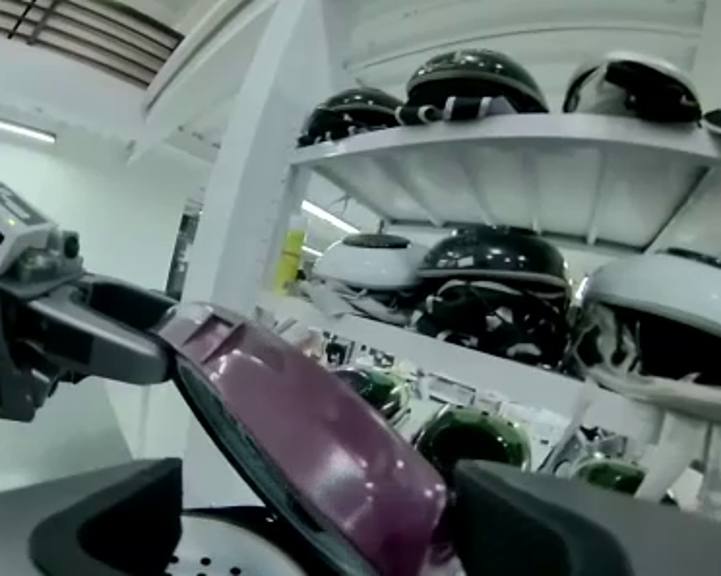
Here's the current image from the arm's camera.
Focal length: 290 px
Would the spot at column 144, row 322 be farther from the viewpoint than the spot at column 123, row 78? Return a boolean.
false

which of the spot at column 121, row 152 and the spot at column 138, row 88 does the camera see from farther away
the spot at column 121, row 152

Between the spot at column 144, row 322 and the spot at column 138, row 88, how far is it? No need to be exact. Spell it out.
three hundred fifty-one centimetres

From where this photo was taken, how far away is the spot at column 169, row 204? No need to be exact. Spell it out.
three hundred sixty-two centimetres

